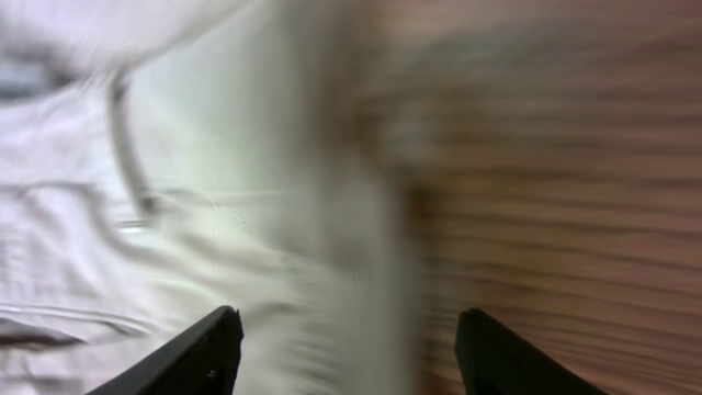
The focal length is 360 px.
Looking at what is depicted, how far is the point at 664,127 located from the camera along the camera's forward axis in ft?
0.37

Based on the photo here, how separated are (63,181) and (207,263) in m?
0.09

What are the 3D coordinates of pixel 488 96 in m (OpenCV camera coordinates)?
(0.049, -0.034, 0.122)

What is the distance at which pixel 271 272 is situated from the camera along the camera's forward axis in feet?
0.52

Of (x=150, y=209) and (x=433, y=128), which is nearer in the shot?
(x=433, y=128)

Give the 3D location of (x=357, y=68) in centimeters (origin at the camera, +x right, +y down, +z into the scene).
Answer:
(0.3, -4.7, 13.0)

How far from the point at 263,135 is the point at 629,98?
0.422ft

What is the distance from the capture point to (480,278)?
13.8 centimetres

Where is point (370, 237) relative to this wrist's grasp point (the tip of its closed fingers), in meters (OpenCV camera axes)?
(0.009, -0.018, 0.050)

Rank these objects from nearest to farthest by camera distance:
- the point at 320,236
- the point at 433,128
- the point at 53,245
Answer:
the point at 433,128
the point at 320,236
the point at 53,245

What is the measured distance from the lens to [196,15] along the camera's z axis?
13.9cm

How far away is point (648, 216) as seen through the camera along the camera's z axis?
0.394 feet

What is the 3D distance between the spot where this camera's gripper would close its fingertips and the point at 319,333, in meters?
0.07

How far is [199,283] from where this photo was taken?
0.559 feet

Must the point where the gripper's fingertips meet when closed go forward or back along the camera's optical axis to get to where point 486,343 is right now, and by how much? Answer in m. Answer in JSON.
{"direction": "back", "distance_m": 0.019}

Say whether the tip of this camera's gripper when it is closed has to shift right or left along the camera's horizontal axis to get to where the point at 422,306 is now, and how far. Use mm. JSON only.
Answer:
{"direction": "right", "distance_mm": 31}

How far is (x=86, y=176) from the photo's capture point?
0.568 feet

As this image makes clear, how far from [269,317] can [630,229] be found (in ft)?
0.49

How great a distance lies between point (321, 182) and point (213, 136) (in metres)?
0.05

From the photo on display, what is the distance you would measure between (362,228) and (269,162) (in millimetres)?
47

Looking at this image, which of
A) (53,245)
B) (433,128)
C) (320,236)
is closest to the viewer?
(433,128)

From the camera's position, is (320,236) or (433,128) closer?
(433,128)

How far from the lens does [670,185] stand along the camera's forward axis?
0.12 metres

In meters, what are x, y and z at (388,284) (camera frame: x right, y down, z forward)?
(0.017, 0.037, 0.148)

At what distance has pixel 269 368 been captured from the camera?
172 millimetres

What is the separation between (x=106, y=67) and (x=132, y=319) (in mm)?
129

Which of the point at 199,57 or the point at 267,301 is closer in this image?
the point at 199,57
